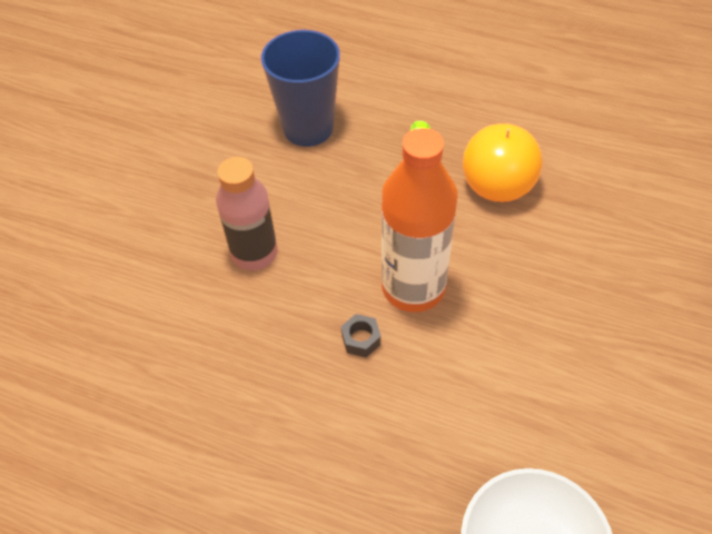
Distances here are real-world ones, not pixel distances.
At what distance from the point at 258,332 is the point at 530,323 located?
9.72 inches

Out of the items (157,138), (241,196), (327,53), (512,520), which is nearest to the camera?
(512,520)

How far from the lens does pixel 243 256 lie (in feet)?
2.33

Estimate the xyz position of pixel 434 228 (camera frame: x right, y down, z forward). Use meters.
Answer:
(0.062, -0.030, 0.598)

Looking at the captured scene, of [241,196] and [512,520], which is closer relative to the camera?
[512,520]

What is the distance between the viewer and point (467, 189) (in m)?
0.78

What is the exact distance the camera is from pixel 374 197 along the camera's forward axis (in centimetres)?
77.7

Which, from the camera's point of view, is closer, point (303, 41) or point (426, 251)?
point (426, 251)

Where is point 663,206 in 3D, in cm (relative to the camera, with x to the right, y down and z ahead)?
(30.9, -6.1, 76.1)

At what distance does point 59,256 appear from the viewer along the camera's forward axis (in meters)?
0.74

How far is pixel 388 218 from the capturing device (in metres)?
0.60

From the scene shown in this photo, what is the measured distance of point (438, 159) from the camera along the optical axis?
1.836ft

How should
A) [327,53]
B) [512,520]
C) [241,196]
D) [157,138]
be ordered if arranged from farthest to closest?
[157,138] > [327,53] > [241,196] > [512,520]

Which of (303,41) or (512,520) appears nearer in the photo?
(512,520)

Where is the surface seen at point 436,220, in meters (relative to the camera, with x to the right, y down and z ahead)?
(0.063, -0.036, 0.590)

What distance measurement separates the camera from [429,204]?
1.907ft

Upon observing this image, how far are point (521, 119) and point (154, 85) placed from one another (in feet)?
1.39

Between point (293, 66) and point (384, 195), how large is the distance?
26.8 cm

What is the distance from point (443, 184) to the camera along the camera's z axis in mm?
581

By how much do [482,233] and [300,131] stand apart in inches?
8.60

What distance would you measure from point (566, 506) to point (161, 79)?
25.13 inches

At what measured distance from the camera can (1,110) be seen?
2.837ft

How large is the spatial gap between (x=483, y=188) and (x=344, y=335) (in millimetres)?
203
